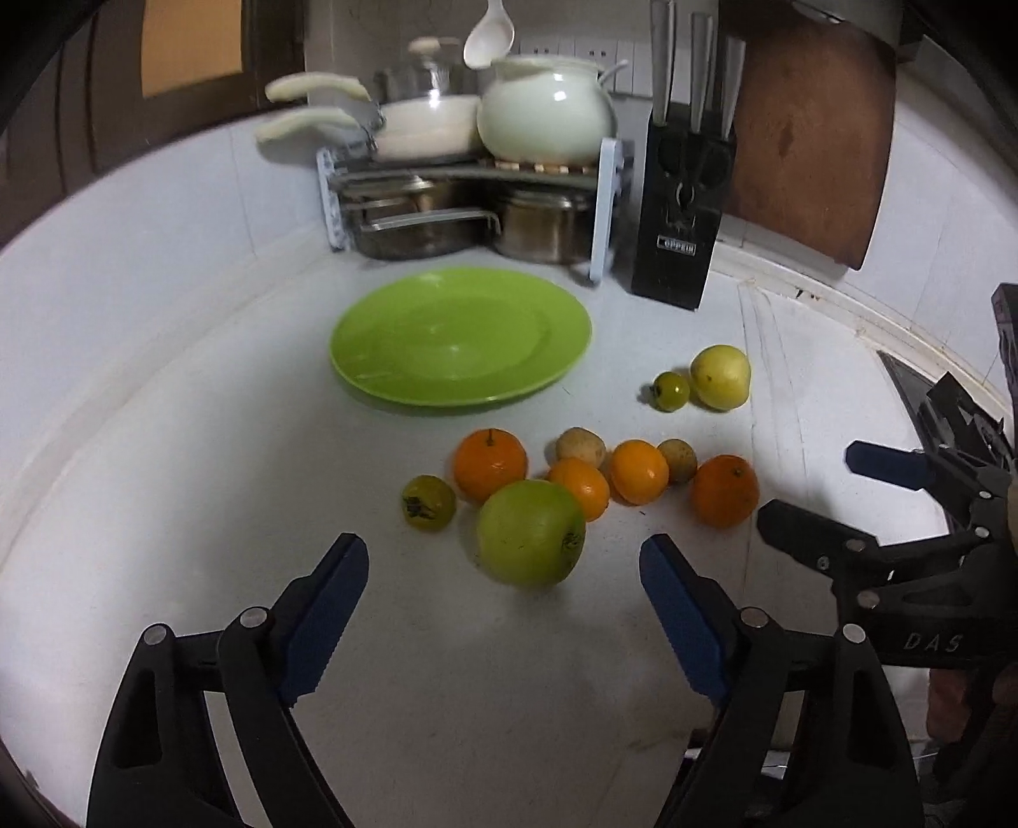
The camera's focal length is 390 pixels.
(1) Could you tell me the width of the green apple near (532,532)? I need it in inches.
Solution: approximately 1.9 in
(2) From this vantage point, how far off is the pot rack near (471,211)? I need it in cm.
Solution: approximately 43.4 cm
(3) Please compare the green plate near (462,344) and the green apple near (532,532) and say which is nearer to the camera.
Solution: the green apple
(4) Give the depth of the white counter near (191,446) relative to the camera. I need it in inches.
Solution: approximately 9.6 in
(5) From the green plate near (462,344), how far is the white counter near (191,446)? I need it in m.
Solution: approximately 0.247 m
